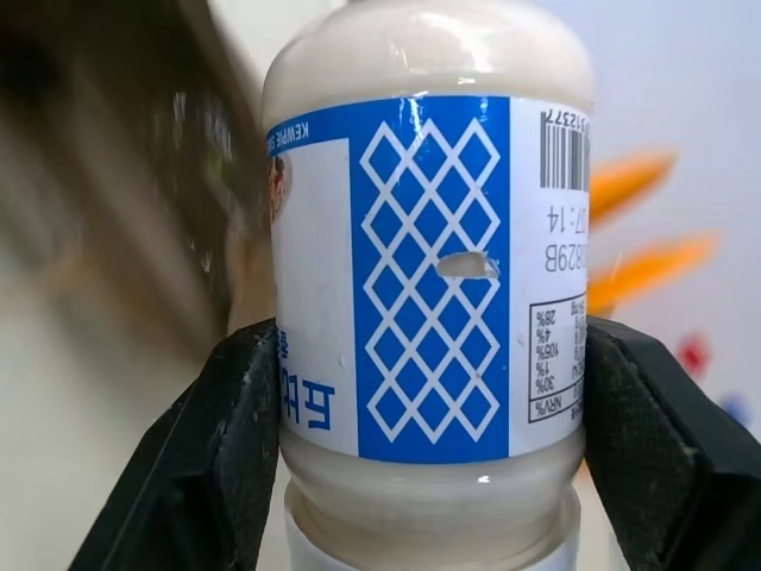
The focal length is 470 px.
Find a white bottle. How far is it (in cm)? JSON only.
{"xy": [426, 121], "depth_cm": 6.4}
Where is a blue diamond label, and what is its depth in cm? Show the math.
Position in the image: (429, 226)
Edges: (428, 96), (428, 463)
Span in the image = 463 − 96 = 367 px
Actual span ≈ 5.1 cm
Depth = focal length × actual span / span in the image = 470 × 5.1 / 367 = 6.5 cm
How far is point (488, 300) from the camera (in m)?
0.066
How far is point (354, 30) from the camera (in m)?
0.068
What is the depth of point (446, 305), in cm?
6.6
